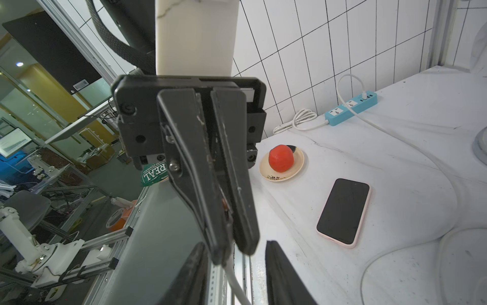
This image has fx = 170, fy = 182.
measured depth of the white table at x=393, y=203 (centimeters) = 36.0
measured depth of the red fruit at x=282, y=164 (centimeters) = 53.8
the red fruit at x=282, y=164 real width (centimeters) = 8.1
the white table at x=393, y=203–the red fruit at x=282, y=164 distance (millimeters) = 269
